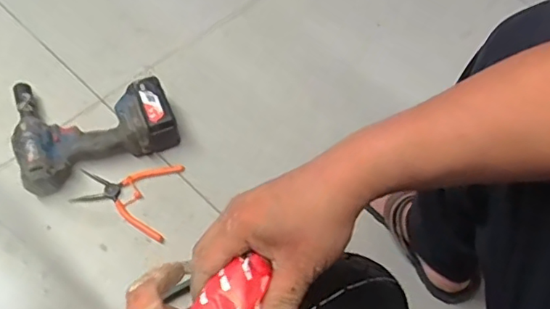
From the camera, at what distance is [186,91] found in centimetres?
103.9

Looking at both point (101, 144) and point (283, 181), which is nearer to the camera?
point (283, 181)

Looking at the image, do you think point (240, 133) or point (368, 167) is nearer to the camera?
point (368, 167)

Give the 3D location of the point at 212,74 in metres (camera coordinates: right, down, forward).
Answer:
(-0.122, -0.158, 1.084)

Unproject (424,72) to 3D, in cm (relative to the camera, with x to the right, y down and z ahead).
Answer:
(29.9, -16.4, 110.5)

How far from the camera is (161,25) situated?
116.6cm

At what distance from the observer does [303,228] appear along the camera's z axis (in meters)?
0.365

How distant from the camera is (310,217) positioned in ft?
1.200

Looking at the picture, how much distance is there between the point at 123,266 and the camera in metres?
0.846

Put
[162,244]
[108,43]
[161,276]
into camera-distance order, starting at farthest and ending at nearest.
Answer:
1. [108,43]
2. [162,244]
3. [161,276]

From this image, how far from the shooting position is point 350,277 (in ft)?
1.573

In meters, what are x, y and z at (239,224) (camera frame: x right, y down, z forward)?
(-0.025, 0.048, 0.377)

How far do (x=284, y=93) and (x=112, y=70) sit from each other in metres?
0.341

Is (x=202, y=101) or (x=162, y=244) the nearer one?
(x=162, y=244)

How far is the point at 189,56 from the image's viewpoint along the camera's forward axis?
1.090 m

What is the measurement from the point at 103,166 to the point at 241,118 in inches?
10.25

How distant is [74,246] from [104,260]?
56 millimetres

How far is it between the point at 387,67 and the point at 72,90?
626 mm

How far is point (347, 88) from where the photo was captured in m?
1.120

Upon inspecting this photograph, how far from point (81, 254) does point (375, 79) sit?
0.649 m

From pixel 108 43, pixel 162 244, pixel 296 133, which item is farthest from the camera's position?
pixel 108 43

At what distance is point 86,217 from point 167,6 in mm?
526

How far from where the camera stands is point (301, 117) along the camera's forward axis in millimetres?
1024
